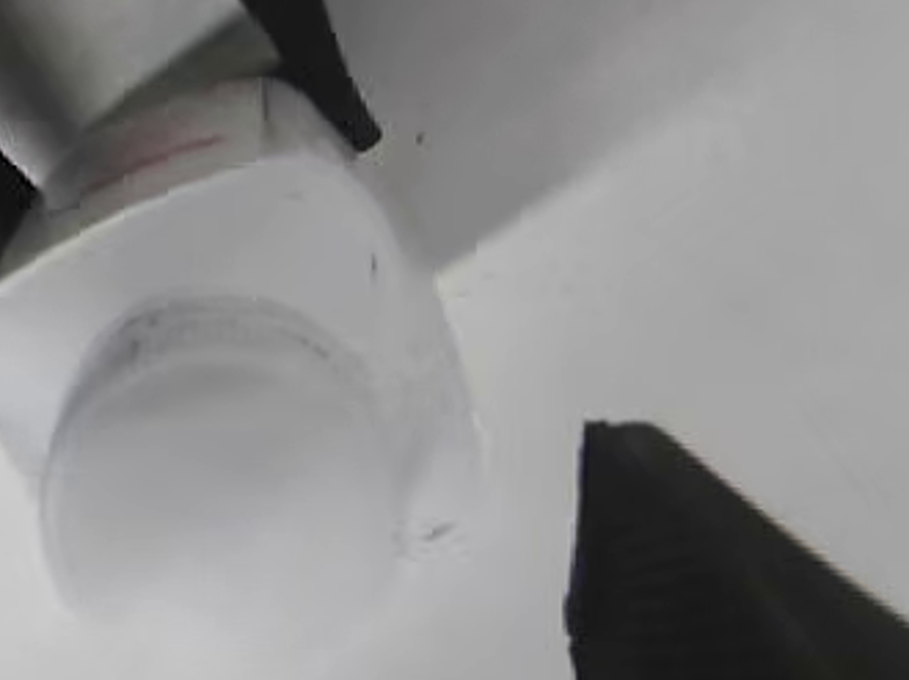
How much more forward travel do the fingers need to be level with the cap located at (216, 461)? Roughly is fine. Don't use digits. Three centimetres.
